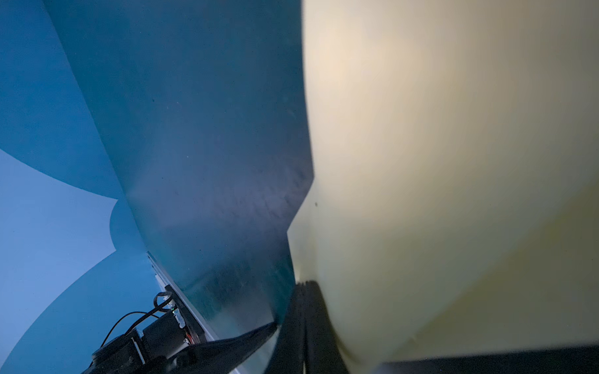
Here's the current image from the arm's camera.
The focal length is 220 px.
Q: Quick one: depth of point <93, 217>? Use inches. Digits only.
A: 22.6
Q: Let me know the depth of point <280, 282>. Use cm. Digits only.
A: 12.2
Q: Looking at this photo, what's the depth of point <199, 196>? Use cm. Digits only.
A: 16.2
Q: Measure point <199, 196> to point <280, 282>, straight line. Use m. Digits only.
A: 0.085
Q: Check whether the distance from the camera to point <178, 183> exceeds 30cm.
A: No
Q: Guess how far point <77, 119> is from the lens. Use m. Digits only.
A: 0.525
